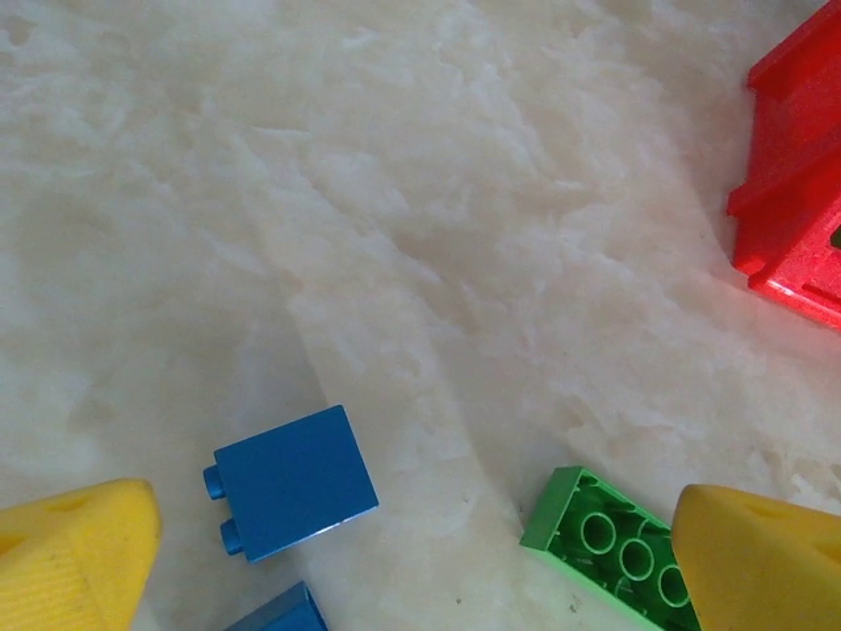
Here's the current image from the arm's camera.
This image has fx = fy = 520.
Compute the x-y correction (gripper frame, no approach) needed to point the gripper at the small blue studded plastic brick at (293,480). 0.034 meters left, then 0.032 meters down
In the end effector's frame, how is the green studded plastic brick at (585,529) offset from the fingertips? 0.059 meters right, then 0.072 meters down, then 0.060 meters forward
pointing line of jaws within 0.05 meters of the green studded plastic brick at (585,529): No
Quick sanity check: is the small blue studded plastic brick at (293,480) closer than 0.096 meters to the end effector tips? Yes
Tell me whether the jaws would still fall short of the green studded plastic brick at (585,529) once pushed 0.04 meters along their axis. Yes
